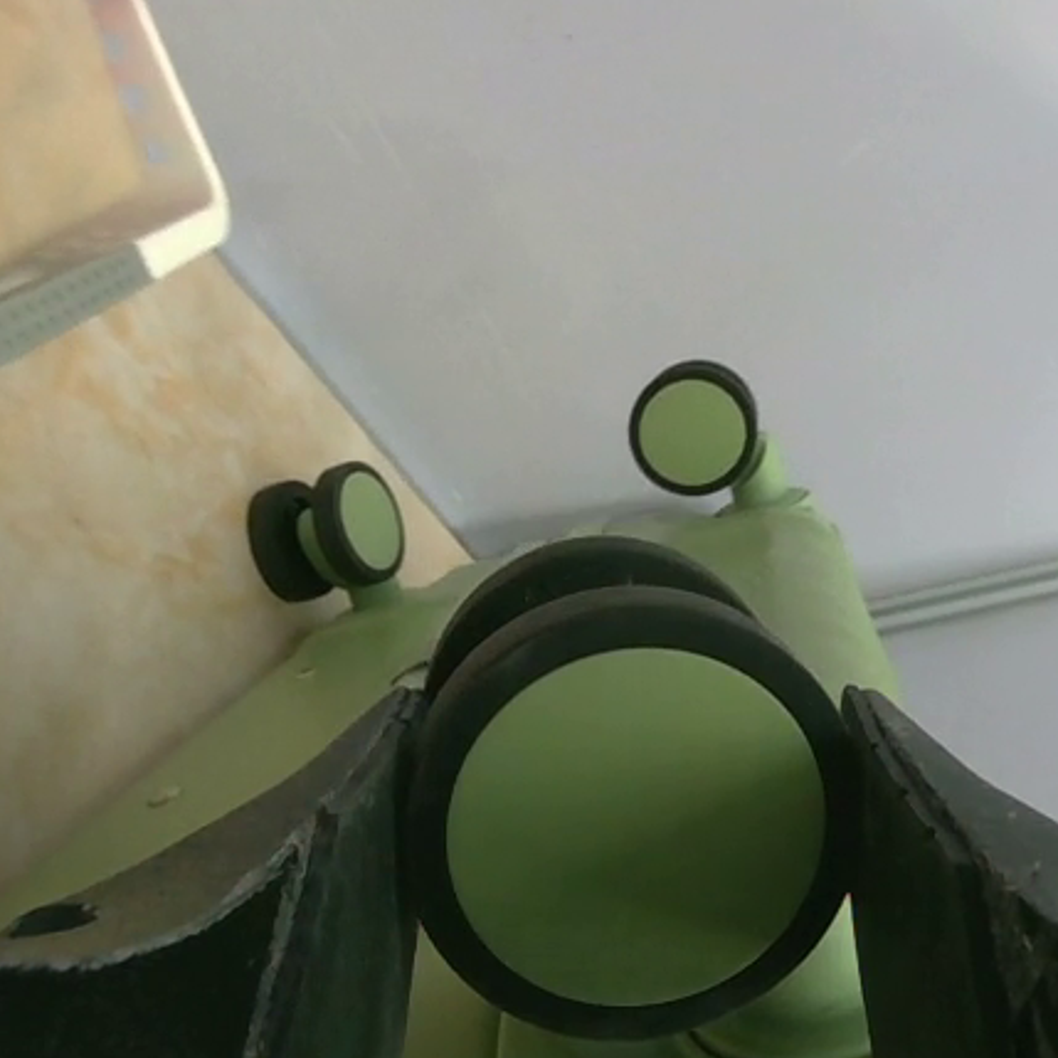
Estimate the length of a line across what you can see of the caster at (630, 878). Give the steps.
True span ≈ 5.3 cm
Endpoints: (630, 585), (630, 1037)
Span in the image = 1037 - 585 = 452 px
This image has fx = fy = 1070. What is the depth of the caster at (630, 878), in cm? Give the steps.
Depth = focal length * true span / span in the image = 1070 * 5.3 / 452 = 12.5 cm
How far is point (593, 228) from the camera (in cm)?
57.2
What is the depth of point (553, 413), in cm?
69.7
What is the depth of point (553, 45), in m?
0.480
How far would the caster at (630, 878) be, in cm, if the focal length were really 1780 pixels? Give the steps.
Depth = focal length * true span / span in the image = 1780 * 5.3 / 452 = 20.9 cm
